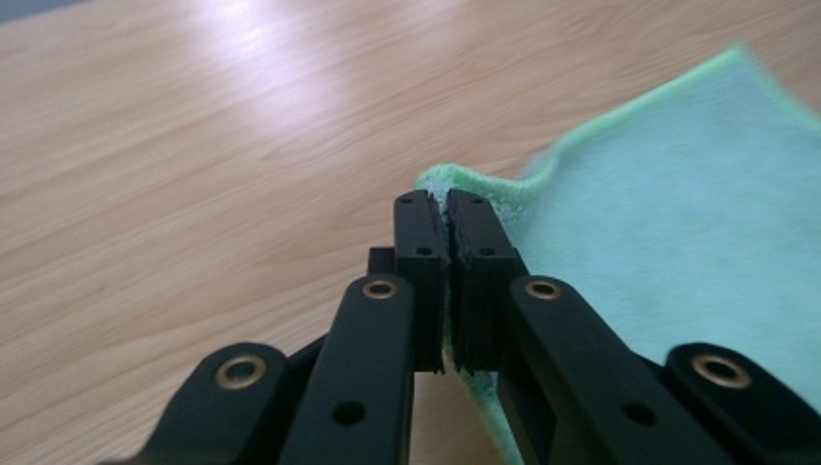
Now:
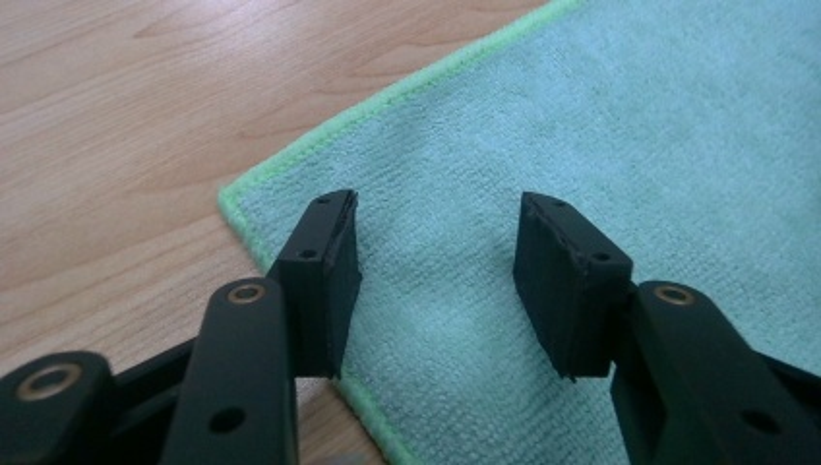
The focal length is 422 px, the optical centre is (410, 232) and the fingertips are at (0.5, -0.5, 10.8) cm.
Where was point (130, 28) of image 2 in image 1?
[259, 153]
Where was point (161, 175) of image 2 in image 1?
[280, 252]
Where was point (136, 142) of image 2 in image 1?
[263, 230]
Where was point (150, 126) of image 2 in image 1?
[271, 219]
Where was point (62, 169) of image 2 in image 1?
[215, 247]
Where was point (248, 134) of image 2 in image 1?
[336, 228]
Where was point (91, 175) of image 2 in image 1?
[233, 251]
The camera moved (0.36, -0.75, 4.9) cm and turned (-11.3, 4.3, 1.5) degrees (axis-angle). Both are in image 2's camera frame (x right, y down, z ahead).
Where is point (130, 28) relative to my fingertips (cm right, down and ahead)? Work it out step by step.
Same point in image 1: (259, 153)
Lens distortion: small
With the camera's turn undone = (259, 153) rotated by (11.3, -4.3, -1.5) degrees = (208, 63)
Disparity in x = 208 - 130 = 78 px
Pixels from centre = 208 - 410 = -202 px
Depth = (focal length * move right - pixels from centre * move ahead) / disparity = (422 * 0.36 - (-202) * 4.9) / 78 = (151.92 - (-989.8)) / 78 = 1141.72 / 78 = 14.6 cm
Right of the camera: about -9.8 cm
Down from the camera: about -7.2 cm
From the fingertips = (right, down, depth) - fingertips = (-9.8, -7.2, 14.6) - (0.5, -0.5, 10.8) = (-10.3, -6.7, 3.8) cm
Between the fingers? no
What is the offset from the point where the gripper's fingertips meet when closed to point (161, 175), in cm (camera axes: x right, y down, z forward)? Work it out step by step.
Same point in image 1: (280, 252)
Lens distortion: small
With the camera's turn undone = (280, 252) rotated by (11.3, -4.3, -1.5) degrees = (242, 172)
Disparity in x = 242 - 161 = 81 px
Pixels from centre = 242 - 410 = -168 px
Depth = (focal length * move right - pixels from centre * move ahead) / disparity = (422 * 0.36 - (-168) * 4.9) / 81 = (151.92 - (-823.2)) / 81 = 975.12 / 81 = 12.0 cm
Right of the camera = (x - centre x) * depth / focal length = (161 - 410) * 12.0 / 422 = -7.1 cm
Down from the camera = (y - centre y) * depth / focal length = (175 - 232) * 12.0 / 422 = -1.6 cm
From the fingertips = (right, down, depth) - fingertips = (-7.1, -1.6, 12.0) - (0.5, -0.5, 10.8) = (-7.6, -1.1, 1.2) cm
Between the fingers? no
